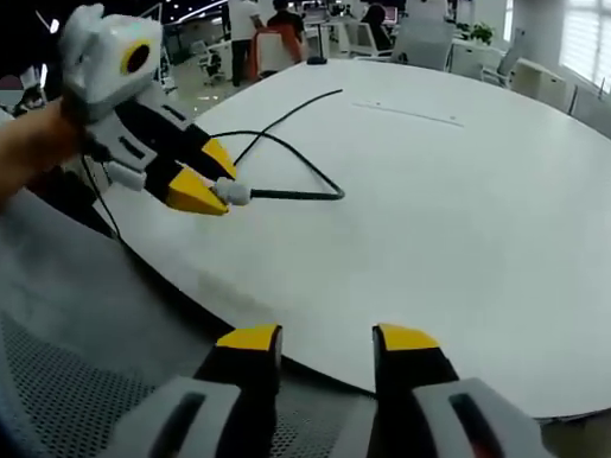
Of the spot at 291,20 and the spot at 521,75, is the latter farther from the camera? Answer: Nope.
Could you estimate how far the spot at 275,223 is from the camera? Measure in metres. Answer: Approx. 0.34 meters.
So how far away from us is the spot at 234,82 in this picture? Measure in metres. Answer: Approx. 3.50 meters.
What's the distance from my viewpoint to the spot at 447,87? Measure in metres. Answer: Approx. 0.67 meters.
